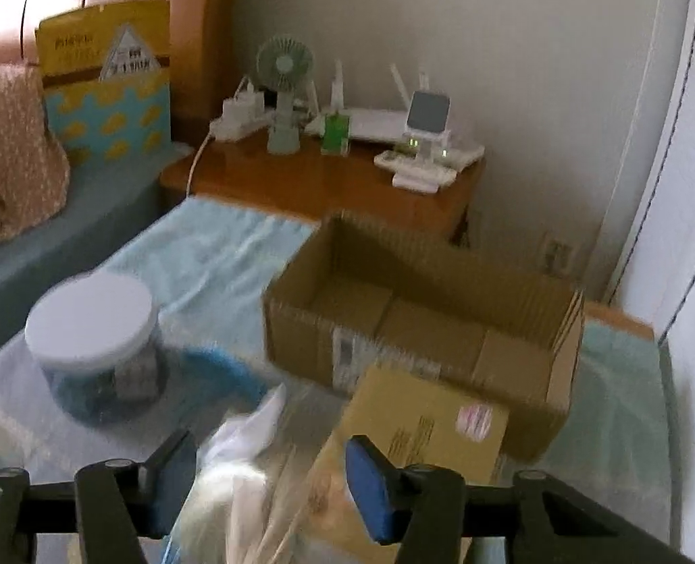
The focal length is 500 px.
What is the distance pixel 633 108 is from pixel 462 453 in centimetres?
84.0

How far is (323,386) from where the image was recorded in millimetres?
375

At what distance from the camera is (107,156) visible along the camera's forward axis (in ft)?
2.831

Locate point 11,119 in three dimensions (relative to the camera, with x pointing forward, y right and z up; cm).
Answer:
(72.1, -58.1, 30.9)

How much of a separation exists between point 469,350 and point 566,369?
94 millimetres

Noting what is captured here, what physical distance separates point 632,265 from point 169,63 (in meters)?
0.953

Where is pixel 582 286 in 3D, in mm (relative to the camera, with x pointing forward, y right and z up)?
(1026, 520, 1)

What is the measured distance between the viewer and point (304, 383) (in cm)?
37.7

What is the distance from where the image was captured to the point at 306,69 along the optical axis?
0.808m

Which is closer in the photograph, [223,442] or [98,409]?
[223,442]

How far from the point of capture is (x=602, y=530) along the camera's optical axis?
0.228 feet

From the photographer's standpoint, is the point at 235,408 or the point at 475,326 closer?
the point at 235,408

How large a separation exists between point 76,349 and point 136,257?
22.2 centimetres

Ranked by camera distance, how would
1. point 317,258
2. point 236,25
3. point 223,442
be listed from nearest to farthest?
point 223,442
point 317,258
point 236,25

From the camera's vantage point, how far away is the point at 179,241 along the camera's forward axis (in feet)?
1.719

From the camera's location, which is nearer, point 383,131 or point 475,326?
point 475,326

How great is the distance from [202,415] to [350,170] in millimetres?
578

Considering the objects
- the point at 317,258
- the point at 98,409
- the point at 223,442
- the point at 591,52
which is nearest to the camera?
the point at 223,442

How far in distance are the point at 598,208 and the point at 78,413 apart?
3.202 ft

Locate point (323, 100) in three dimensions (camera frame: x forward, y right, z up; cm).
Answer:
(103.5, -4.2, 39.0)

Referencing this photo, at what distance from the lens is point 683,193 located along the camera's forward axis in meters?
0.622

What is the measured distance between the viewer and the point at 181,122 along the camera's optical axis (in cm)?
94.0

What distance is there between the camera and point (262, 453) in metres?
0.277
